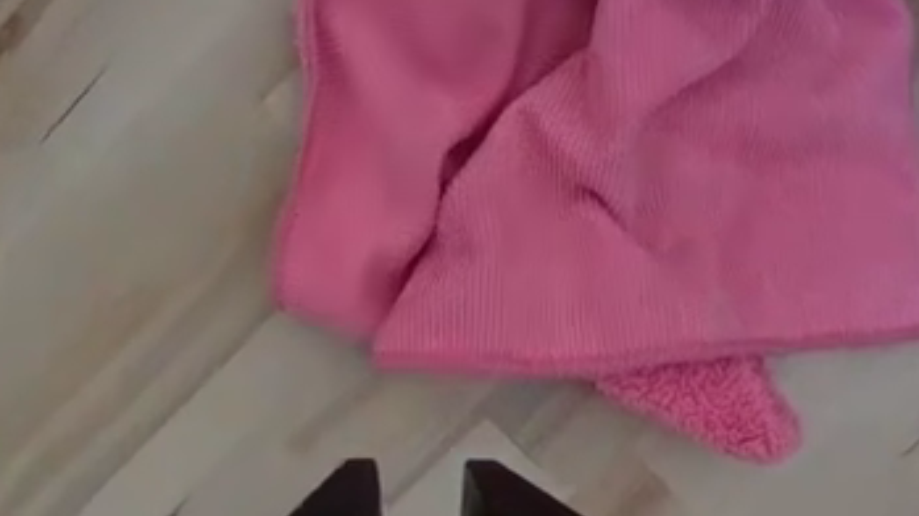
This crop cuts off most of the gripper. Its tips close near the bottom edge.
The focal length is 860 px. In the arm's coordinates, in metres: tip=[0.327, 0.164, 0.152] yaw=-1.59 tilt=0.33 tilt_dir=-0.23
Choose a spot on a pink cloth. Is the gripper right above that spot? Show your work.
Pink cloth: pixel (604, 204)
Spot straight below the gripper: (348, 406)
Error right in the image ≈ 0.073 m
Error up in the image ≈ 0.060 m
Image right, in the arm's axes = (cos(yaw), sin(yaw)) = (cos(-1.59), sin(-1.59)) = (-0.019, -1.000)
Image up, in the arm's axes = (-sin(yaw), cos(yaw)) = (1.000, -0.019)
Move = error right × image right + error up × image up = 0.073 × (-0.019, -1.000) + 0.060 × (1.000, -0.019) = (0.059, -0.074) m
Target = tip + move = (0.327, 0.164) + (0.059, -0.074) = (0.386, 0.090) m
Length of the move = √(0.059² + (-0.074)²) = 0.095 m
Lined up (within 0.02 m)? 0.095 ≥ 0.02, so no
